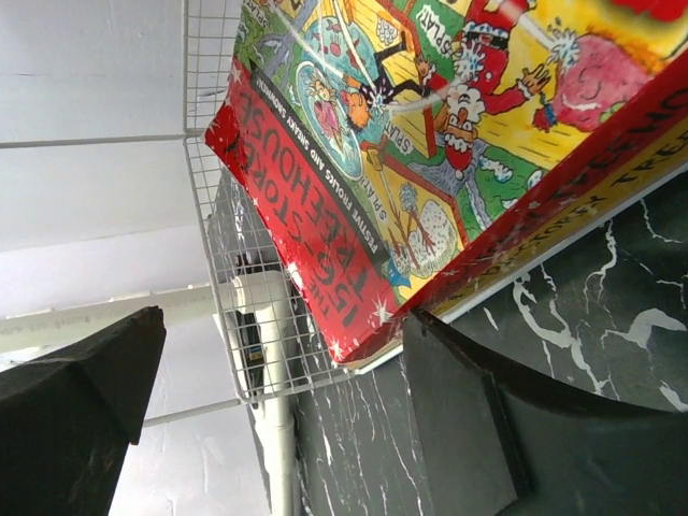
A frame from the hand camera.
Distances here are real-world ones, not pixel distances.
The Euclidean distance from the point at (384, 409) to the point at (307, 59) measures 21.2cm.
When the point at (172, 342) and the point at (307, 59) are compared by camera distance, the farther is the point at (172, 342).
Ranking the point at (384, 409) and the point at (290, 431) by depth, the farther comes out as the point at (290, 431).
